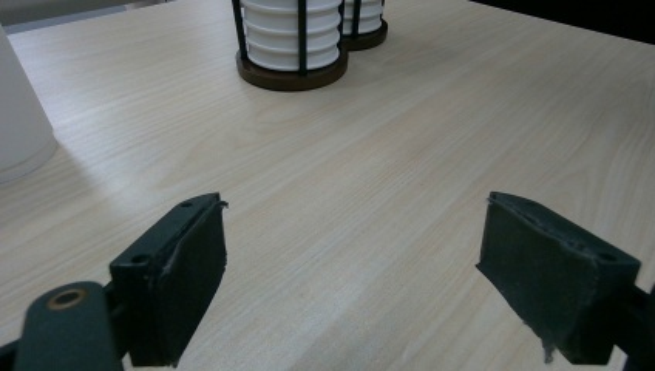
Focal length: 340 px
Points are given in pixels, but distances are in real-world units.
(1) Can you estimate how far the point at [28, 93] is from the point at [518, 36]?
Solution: 47.4 cm.
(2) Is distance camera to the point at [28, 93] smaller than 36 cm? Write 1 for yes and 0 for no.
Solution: 1
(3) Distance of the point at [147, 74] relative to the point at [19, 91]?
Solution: 12.4 cm.
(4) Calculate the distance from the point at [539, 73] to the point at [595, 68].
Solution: 6.5 cm.
